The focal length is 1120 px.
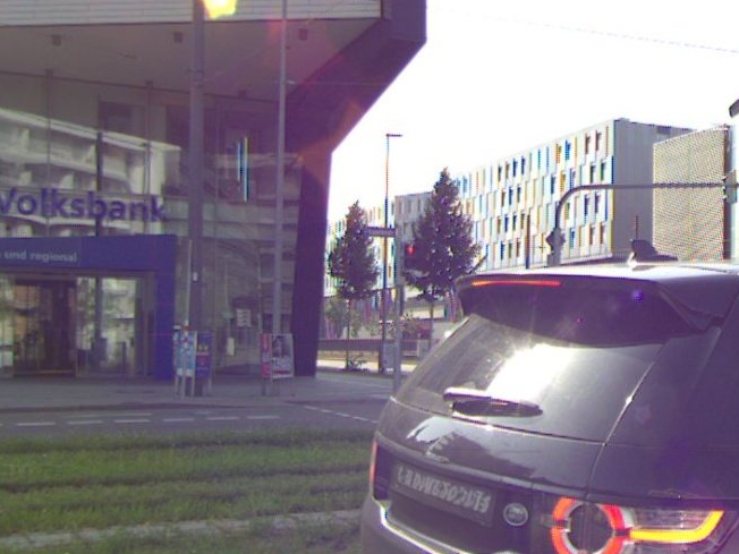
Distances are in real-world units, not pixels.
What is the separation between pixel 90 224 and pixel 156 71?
23.1ft

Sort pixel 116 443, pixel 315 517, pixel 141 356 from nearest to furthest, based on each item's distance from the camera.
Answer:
pixel 315 517
pixel 116 443
pixel 141 356

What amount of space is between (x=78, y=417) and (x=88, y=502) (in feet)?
31.6

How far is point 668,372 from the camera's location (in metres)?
2.28

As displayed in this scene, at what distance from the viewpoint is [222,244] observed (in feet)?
133

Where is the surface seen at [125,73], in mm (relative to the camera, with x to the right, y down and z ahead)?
(-6738, -5577, 34034)

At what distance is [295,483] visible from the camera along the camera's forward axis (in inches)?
373

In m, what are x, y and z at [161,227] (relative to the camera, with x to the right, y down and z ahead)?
(-5.56, -1.27, 32.53)

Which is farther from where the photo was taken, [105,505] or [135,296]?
[135,296]

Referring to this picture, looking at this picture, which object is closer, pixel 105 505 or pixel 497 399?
pixel 497 399

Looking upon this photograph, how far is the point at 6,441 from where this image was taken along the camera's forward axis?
13.7 m

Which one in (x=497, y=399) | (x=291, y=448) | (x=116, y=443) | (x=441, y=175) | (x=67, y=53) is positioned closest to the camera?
(x=497, y=399)

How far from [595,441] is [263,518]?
5.88 meters

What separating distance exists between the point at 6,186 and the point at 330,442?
77.3 feet

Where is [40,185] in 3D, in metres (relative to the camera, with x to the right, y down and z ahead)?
(-9.07, -2.45, 33.98)

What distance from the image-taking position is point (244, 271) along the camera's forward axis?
40794mm

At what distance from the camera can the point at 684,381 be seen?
7.72ft

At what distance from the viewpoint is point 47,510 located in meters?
8.30

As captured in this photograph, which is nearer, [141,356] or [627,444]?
[627,444]

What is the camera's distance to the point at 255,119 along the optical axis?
127 ft

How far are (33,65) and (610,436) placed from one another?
3344 centimetres

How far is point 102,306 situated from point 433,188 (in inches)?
450

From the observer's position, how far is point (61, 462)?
10864mm
